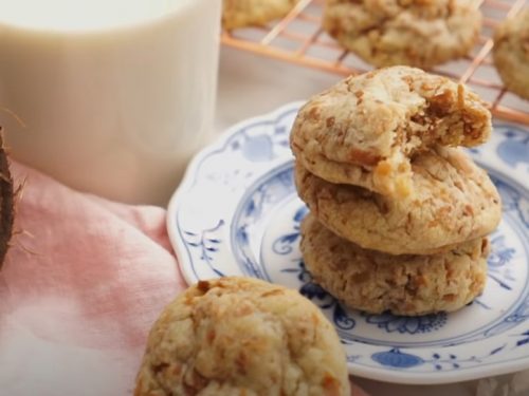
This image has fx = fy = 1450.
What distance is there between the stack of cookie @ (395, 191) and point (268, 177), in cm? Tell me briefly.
Around 12.1 cm, point to point.
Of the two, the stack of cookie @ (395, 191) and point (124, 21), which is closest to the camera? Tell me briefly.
The stack of cookie @ (395, 191) is nearer the lens.
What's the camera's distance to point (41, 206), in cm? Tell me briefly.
The depth is 55.6 cm.
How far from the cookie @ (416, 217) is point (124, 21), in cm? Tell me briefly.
Close to 13.8 cm.
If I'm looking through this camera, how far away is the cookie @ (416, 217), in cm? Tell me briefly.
Close to 48.3 cm.
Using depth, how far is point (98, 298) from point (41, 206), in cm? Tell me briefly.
About 5.4 cm apart.
